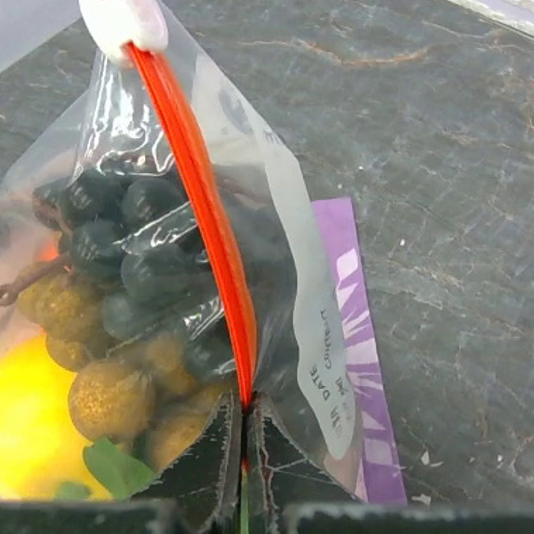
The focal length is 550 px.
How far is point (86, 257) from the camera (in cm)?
17.0
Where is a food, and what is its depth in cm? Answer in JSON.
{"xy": [113, 395], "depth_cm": 17.6}
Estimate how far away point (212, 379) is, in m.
0.168
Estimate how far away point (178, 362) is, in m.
0.171
